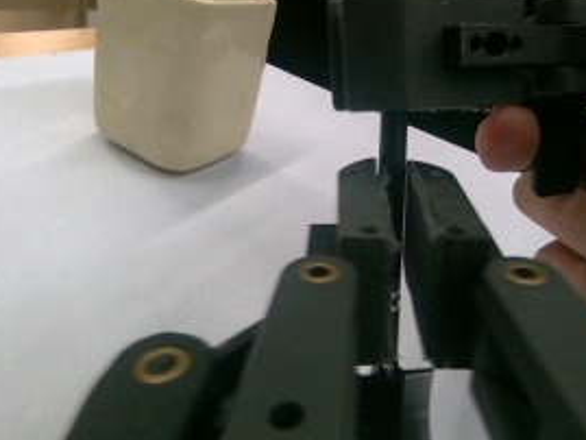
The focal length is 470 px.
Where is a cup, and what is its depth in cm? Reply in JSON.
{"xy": [179, 64], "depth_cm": 25.5}
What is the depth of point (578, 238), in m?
0.147
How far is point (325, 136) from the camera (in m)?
0.414
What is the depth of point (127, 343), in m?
0.187
